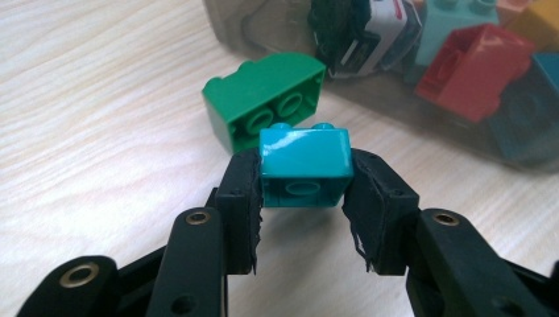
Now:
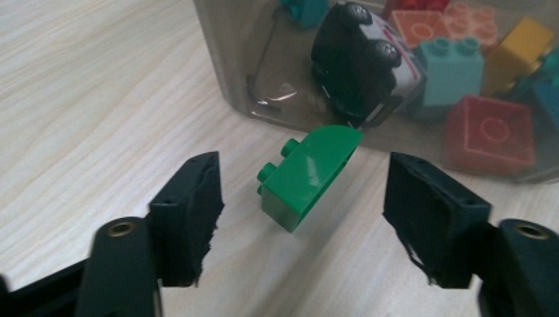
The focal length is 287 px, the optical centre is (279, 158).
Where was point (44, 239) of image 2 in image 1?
[15, 118]
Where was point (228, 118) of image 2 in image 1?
[213, 50]
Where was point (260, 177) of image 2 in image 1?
[207, 89]
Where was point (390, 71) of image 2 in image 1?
[368, 3]
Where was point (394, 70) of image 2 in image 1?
[372, 2]
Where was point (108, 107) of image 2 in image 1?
[109, 24]
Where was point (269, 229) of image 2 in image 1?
[216, 153]
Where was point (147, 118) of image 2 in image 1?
[139, 38]
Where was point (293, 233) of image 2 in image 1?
hidden
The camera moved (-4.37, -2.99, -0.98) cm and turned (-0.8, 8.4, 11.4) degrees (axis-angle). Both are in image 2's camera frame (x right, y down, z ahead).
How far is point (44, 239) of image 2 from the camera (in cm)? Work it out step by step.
In image 1: (15, 118)
Lens distortion: small
Corrected for the turn = (15, 118) rotated by (0.8, -8.4, -11.4) degrees = (-80, 174)
Shift in x = -80 - 44 = -124 px
Pixels from centre = -80 - 279 = -359 px
Depth = (focal length * move right - pixels from centre * move ahead) / shift = (287 * (-4.37) - (-359) * (-0.98)) / (-124) = (-1254.19 - 351.82) / (-124) = -1606.01 / (-124) = 13.0 cm
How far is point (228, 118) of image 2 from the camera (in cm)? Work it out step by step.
In image 1: (213, 50)
Lens distortion: small
Corrected for the turn = (213, 50) rotated by (0.8, -8.4, -11.4) degrees = (144, 60)
Shift in x = 144 - 228 = -84 px
Pixels from centre = 144 - 279 = -135 px
Depth = (focal length * move right - pixels from centre * move ahead) / shift = (287 * (-4.37) - (-135) * (-0.98)) / (-84) = (-1254.19 - 132.3) / (-84) = -1386.49 / (-84) = 16.5 cm
